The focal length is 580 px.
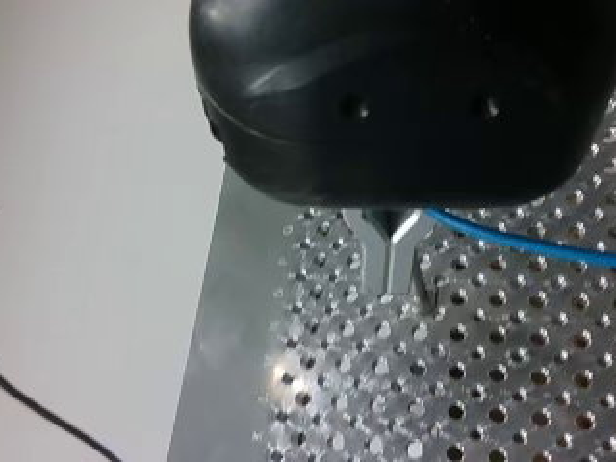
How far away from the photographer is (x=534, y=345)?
0.29 metres

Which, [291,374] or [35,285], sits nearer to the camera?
[291,374]

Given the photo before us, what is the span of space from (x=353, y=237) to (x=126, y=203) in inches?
6.28

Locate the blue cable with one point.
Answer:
(580, 255)

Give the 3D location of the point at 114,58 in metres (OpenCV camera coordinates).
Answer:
(-0.146, -0.130, 0.456)

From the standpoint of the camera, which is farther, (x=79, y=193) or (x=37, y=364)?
(x=79, y=193)

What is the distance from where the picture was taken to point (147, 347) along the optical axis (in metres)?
0.35

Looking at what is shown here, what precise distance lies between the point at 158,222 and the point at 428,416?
0.21 meters

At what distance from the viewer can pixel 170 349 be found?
345 millimetres

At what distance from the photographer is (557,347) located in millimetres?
286

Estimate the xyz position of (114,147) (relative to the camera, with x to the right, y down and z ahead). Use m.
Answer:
(-0.135, -0.058, 0.420)

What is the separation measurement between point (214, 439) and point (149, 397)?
0.05m

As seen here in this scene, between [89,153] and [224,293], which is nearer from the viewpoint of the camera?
[224,293]

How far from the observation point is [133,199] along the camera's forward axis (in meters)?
0.40

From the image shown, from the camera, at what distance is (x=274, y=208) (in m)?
0.36

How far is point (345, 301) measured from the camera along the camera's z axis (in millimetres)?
326

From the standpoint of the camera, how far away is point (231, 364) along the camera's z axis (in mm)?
330

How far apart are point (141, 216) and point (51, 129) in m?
0.12
